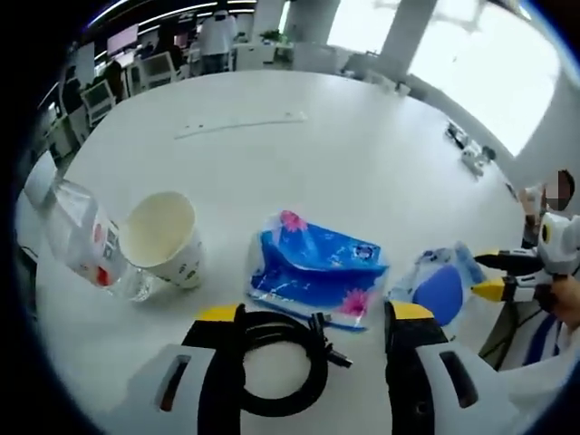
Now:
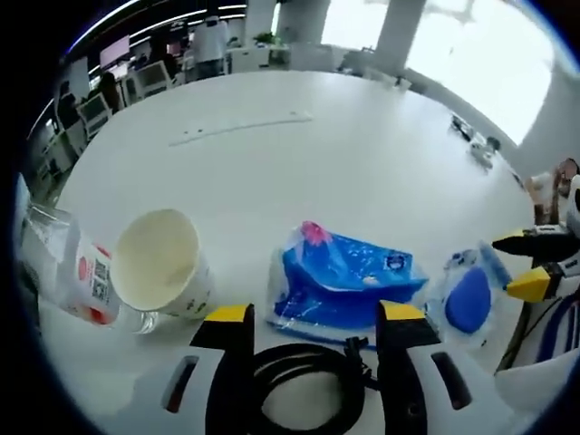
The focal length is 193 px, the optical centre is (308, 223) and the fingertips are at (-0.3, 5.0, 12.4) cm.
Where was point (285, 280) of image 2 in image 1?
[262, 258]
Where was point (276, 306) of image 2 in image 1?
[253, 279]
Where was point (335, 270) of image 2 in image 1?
[307, 253]
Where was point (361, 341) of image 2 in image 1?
[324, 317]
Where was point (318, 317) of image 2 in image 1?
[289, 293]
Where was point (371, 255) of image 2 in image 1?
[341, 243]
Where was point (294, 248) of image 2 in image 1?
[272, 232]
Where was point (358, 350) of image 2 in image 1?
[322, 325]
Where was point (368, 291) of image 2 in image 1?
[333, 272]
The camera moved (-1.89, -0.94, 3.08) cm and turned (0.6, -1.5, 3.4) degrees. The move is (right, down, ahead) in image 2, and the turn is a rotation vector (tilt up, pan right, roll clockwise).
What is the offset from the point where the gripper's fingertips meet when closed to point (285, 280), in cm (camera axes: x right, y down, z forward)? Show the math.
Match in image 1: (262, 258)
Lens distortion: small
Corrected for the turn = (262, 258) rotated by (-0.6, 1.5, -3.4) degrees = (269, 262)
Parallax in y = 262 - 280 = -18 px
Pixels from centre = 262 - 223 = 39 px
Depth = (focal length × move down - pixels from centre × move ahead) / parallax = (193 × (-0.94) - 39 × 3.08) / (-18) = (-181.42 - 120.12) / (-18) = -301.54 / (-18) = 16.8 cm
Right of the camera ≈ -2.0 cm
Down from the camera ≈ 5.1 cm
Offset = (right, down, depth) - fingertips = (-2.0, 5.1, 16.8) - (-0.3, 5.0, 12.4) = (-1.7, 0.1, 4.4) cm
Would closing now pinch that exact spot? no
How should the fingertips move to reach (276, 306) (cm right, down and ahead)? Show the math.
Match in image 1: (253, 279)
Lens distortion: too large to triangulate
Depth by eye ≈ 14.5 cm
Right of the camera ≈ -2.6 cm
Down from the camera ≈ 6.8 cm
Offset = (right, down, depth) - fingertips = (-2.6, 6.8, 14.5) - (-0.3, 5.0, 12.4) = (-2.3, 1.8, 2.1) cm
Would closing now pinch that exact spot? no
